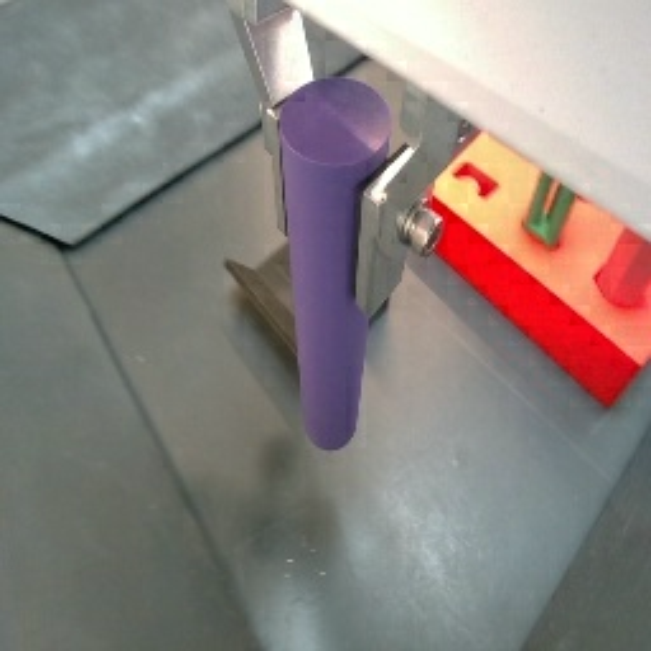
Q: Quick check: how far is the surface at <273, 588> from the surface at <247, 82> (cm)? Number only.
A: 47.2
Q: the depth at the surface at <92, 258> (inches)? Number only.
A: 17.6
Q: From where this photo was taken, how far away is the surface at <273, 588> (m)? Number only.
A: 0.278
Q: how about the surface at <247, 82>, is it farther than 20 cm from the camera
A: yes
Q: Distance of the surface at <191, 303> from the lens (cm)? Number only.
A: 40.6
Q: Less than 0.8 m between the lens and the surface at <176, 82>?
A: yes
